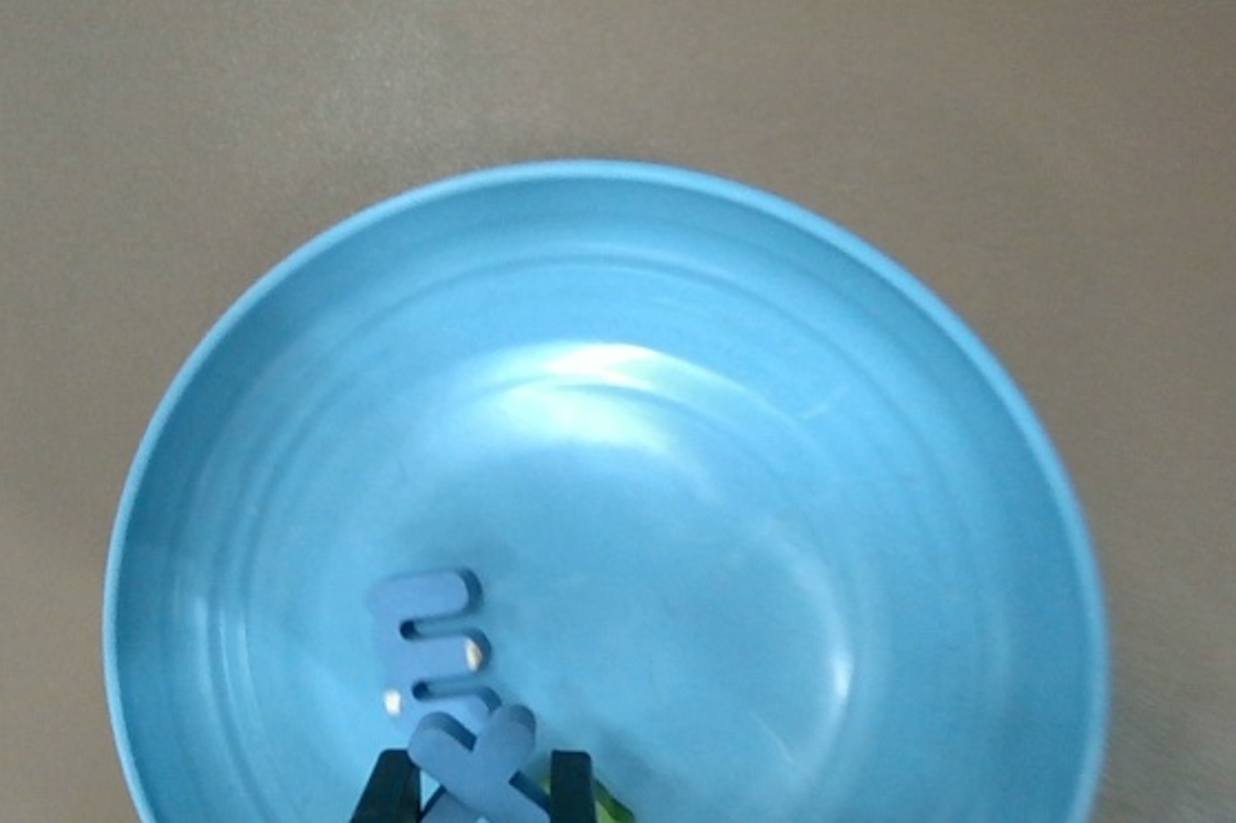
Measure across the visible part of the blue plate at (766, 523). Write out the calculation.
Actual size ≈ 18.8 cm
Opposite edges: (130, 481), (1102, 622)
Size in pixels = √((1102 - 130)² + (622 - 481)²) = 982 px
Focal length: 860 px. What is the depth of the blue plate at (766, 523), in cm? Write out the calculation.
Distance from the camera = focal length × actual size / size in pixels = 860 × 18.8 / 982 = 16.5 cm
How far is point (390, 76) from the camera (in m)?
0.186
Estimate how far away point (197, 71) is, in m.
0.193
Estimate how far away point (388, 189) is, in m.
0.189
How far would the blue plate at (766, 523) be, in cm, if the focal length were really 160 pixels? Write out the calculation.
Distance from the camera = focal length × actual size / size in pixels = 160 × 18.8 / 982 = 3.1 cm
